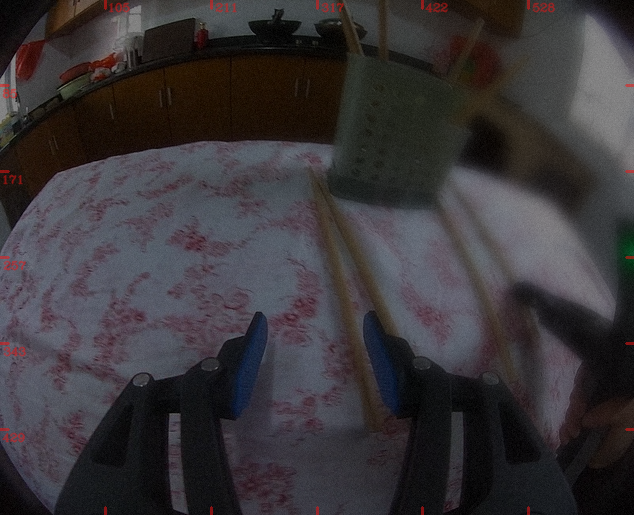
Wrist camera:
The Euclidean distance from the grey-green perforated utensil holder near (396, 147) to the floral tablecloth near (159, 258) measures 9 inches.
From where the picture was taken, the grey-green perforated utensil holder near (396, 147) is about 8 inches away.
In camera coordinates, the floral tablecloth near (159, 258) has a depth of 6 inches.
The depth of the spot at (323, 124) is 48 inches.
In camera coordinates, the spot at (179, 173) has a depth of 10 inches.
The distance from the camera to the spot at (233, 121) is 44 inches.
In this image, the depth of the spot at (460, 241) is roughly 9 inches.
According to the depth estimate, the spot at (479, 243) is 9 inches from the camera.
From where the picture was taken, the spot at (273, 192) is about 9 inches away.
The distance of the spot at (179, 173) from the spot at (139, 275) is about 6 inches.
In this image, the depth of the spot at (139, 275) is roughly 6 inches.
